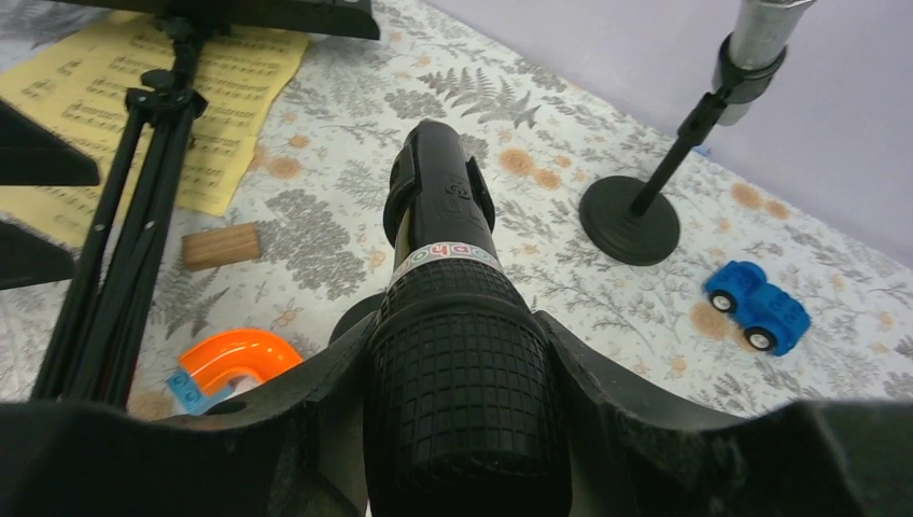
Q1. Suppose the black microphone at <464, 425> and the silver microphone at <749, 45> switched positions. On which side of the silver microphone at <749, 45> would the black microphone at <464, 425> then be, left or right?
A) right
B) left
A1. A

Q2. To bring the orange curved block at <242, 352> to the middle of the view, should the viewport pan right or left?
A) left
B) right
A2. A

Q3. Looking at this photo's reflection in a mirror, which side of the picture is the silver microphone at <749, 45> on, right or left?
A) right
B) left
A3. B

Q4. Trimming one side off the image so that the orange curved block at <242, 352> stays in, which side goes, the left or right?
A) left
B) right
A4. B

